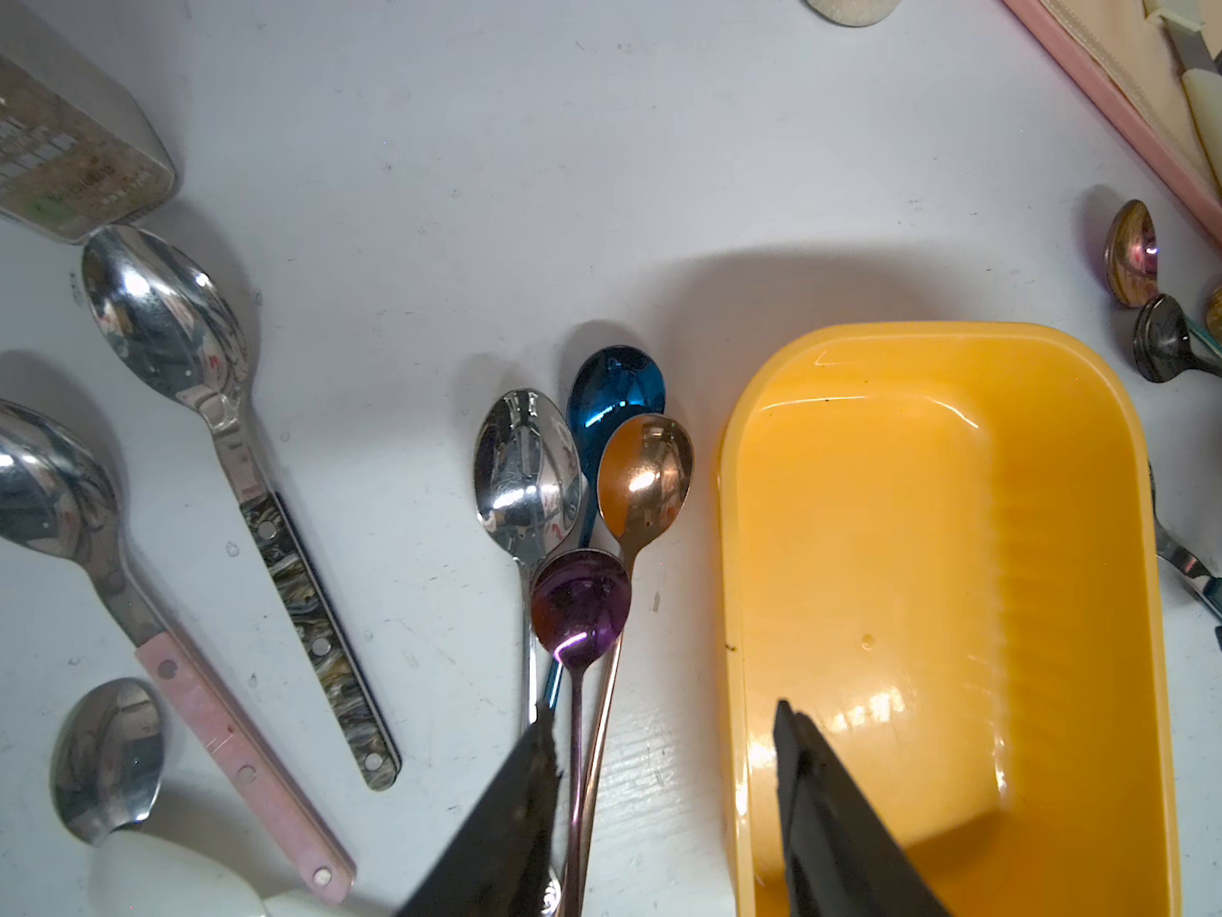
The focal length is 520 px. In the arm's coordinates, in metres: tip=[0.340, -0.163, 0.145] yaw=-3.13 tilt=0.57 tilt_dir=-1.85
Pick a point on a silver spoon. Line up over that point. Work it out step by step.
Silver spoon: pixel (166, 321)
Spot straight below the gripper: (616, 605)
Error right in the picture ≈ -0.157 m
Error up in the picture ≈ 0.097 m
Picture right, in the arm's axes = (cos(yaw), sin(yaw)) = (cos(-3.13), sin(-3.13)) = (-1.000, -0.012)
Picture up, in the arm's axes = (-sin(yaw), cos(yaw)) = (0.012, -1.000)
Move = error right × picture right + error up × picture up = -0.157 × (-1.000, -0.012) + 0.097 × (0.012, -1.000) = (0.158, -0.095) m
Goal = tip + move = (0.340, -0.163) + (0.158, -0.095) = (0.498, -0.258) m
Distance to move = √(0.158² + (-0.095)²) = 0.184 m
Lined up to begin with (within 0.02 m)? 0.184 ≥ 0.02, so no
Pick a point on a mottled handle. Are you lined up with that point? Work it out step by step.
Mottled handle: pixel (290, 570)
Spot straight below the gripper: (616, 605)
Error right in the picture ≈ -0.122 m
Error up in the picture ≈ 0.013 m
Picture right, in the arm's axes = (cos(yaw), sin(yaw)) = (cos(-3.13), sin(-3.13)) = (-1.000, -0.012)
Picture up, in the arm's axes = (-sin(yaw), cos(yaw)) = (0.012, -1.000)
Move = error right × picture right + error up × picture up = -0.122 × (-1.000, -0.012) + 0.013 × (0.012, -1.000) = (0.122, -0.012) m
Goal = tip + move = (0.340, -0.163) + (0.122, -0.012) = (0.462, -0.175) m
Distance to move = √(0.122² + (-0.012)²) = 0.123 m
Lined up (within 0.02 m)? 0.123 ≥ 0.02, so no
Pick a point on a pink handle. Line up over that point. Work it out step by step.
Pink handle: pixel (191, 689)
Spot straight below the gripper: (616, 605)
Error right in the picture ≈ -0.154 m
Error up in the picture ≈ -0.027 m
Picture right, in the arm's axes = (cos(yaw), sin(yaw)) = (cos(-3.13), sin(-3.13)) = (-1.000, -0.012)
Picture up, in the arm's axes = (-sin(yaw), cos(yaw)) = (0.012, -1.000)
Move = error right × picture right + error up × picture up = -0.154 × (-1.000, -0.012) + (-0.027) × (0.012, -1.000) = (0.154, 0.029) m
Goal = tip + move = (0.340, -0.163) + (0.154, 0.029) = (0.494, -0.134) m
Distance to move = √(0.154² + 0.029²) = 0.157 m
Lined up to begin with (within 0.02 m)? 0.157 ≥ 0.02, so no
